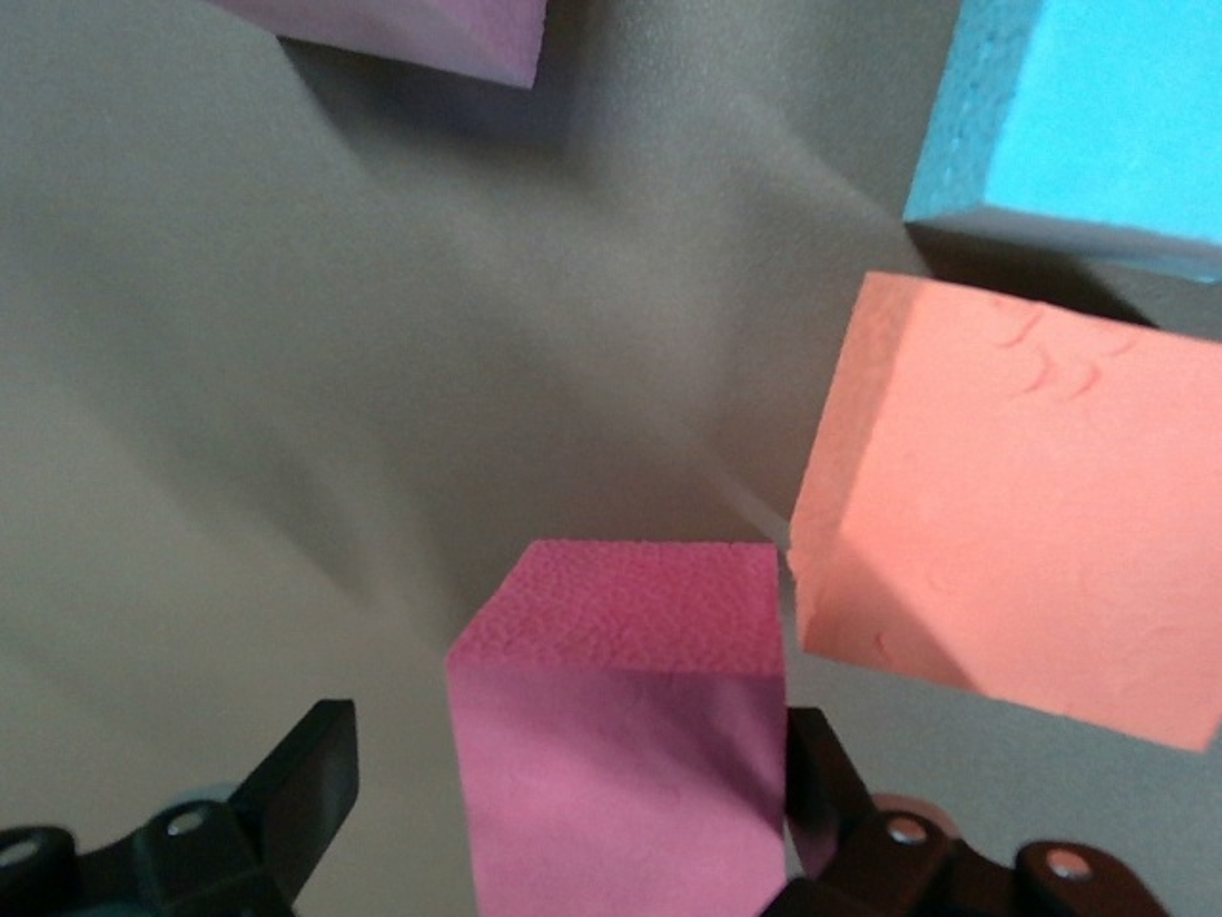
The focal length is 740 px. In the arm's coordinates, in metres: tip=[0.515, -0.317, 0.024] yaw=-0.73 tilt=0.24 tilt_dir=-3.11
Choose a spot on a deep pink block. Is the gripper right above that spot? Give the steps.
Deep pink block: pixel (621, 726)
Spot straight below the gripper: (570, 746)
Error right in the image: about 0.017 m
Error up in the image: about 0.027 m
Image right, in the arm's axes = (cos(yaw), sin(yaw)) = (cos(-0.73), sin(-0.73)) = (0.745, -0.667)
Image up, in the arm's axes = (-sin(yaw), cos(yaw)) = (0.667, 0.745)
Move = error right * image right + error up * image up = 0.017 * (0.745, -0.667) + 0.027 * (0.667, 0.745) = (0.031, 0.009) m
New position = tip + move = (0.515, -0.317) + (0.031, 0.009) = (0.546, -0.308) m
Distance to move = sqrt(0.031^2 + 0.009^2) = 0.032 m
Lined up (within 0.02 m)? 0.032 >= 0.02, so no
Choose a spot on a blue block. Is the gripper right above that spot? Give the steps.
Blue block: pixel (1079, 115)
Spot straight below the gripper: (570, 746)
Error right in the image: about 0.078 m
Error up in the image: about 0.120 m
Image right, in the arm's axes = (cos(yaw), sin(yaw)) = (cos(-0.73), sin(-0.73)) = (0.745, -0.667)
Image up, in the arm's axes = (-sin(yaw), cos(yaw)) = (0.667, 0.745)
Move = error right * image right + error up * image up = 0.078 * (0.745, -0.667) + 0.120 * (0.667, 0.745) = (0.138, 0.037) m
New position = tip + move = (0.515, -0.317) + (0.138, 0.037) = (0.653, -0.280) m
Distance to move = sqrt(0.138^2 + 0.037^2) = 0.143 m
Lined up (within 0.02 m)? 0.143 >= 0.02, so no
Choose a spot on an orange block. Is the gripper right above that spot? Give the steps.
Orange block: pixel (1011, 516)
Spot straight below the gripper: (570, 746)
Error right in the image: about 0.075 m
Error up in the image: about 0.067 m
Image right, in the arm's axes = (cos(yaw), sin(yaw)) = (cos(-0.73), sin(-0.73)) = (0.745, -0.667)
Image up, in the arm's axes = (-sin(yaw), cos(yaw)) = (0.667, 0.745)
Move = error right * image right + error up * image up = 0.075 * (0.745, -0.667) + 0.067 * (0.667, 0.745) = (0.101, 0.000) m
New position = tip + move = (0.515, -0.317) + (0.101, 0.000) = (0.616, -0.317) m
Distance to move = sqrt(0.101^2 + 0.000^2) = 0.101 m
Lined up (within 0.02 m)? 0.101 >= 0.02, so no
